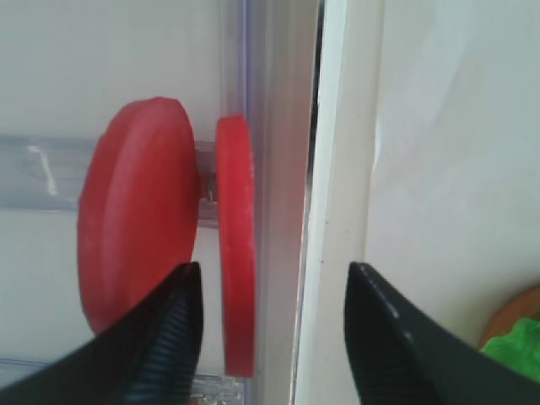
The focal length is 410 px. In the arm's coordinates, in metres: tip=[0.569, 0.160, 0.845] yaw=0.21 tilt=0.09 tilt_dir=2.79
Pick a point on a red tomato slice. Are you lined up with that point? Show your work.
Red tomato slice: pixel (233, 145)
Where the gripper would land: (282, 203)
Gap right in the image: about -0.011 m
Gap up in the image: about 0.041 m
Image right, in the arm's axes = (cos(yaw), sin(yaw)) = (cos(0.21), sin(0.21)) = (0.978, 0.208)
Image up, in the arm's axes = (-sin(yaw), cos(yaw)) = (-0.208, 0.978)
Move = gap right * image right + gap up * image up = -0.011 * (0.978, 0.208) + 0.041 * (-0.208, 0.978) = (-0.019, 0.038) m
Target = tip + move = (0.569, 0.160) + (-0.019, 0.038) = (0.550, 0.198) m
Length of the move = sqrt((-0.019)^2 + 0.038^2) = 0.042 m
Lined up (within 0.02 m)? 0.042 >= 0.02, so no
